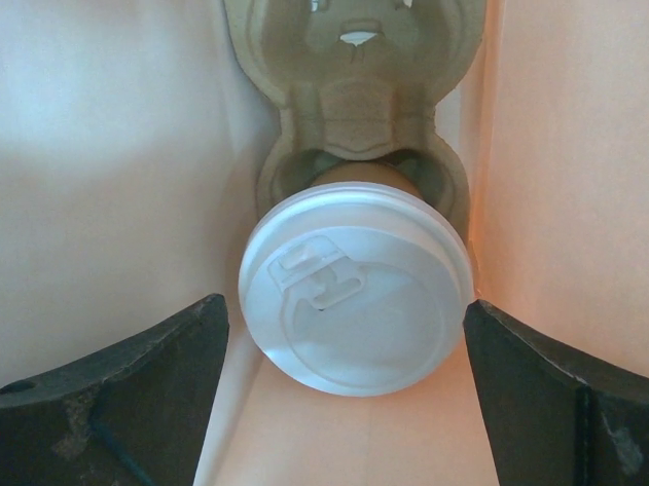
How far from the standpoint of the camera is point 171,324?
11.4 centimetres

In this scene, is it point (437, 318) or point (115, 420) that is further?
point (437, 318)

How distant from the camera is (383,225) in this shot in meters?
0.15

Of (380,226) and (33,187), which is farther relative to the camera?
(380,226)

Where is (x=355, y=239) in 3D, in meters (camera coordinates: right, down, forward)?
(0.010, -0.001, 0.147)

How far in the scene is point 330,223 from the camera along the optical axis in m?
0.15

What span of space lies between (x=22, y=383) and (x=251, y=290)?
8.4 cm

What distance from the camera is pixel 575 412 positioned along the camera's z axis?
2.81 inches

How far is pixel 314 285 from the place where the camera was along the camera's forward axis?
156 millimetres

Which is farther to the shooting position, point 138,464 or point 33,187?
point 33,187

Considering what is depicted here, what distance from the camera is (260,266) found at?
0.15 meters

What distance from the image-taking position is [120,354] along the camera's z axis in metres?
0.09

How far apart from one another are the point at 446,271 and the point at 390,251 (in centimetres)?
2.0

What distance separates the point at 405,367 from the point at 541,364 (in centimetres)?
8.3

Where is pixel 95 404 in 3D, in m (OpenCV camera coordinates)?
(-0.037, 0.026, 0.074)

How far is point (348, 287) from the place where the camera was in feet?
0.51

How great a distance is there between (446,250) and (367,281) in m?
0.03

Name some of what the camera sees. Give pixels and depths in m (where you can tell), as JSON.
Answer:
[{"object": "round white plastic lid", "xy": [355, 294], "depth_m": 0.156}, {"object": "tan moulded-pulp tray", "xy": [360, 88]}]
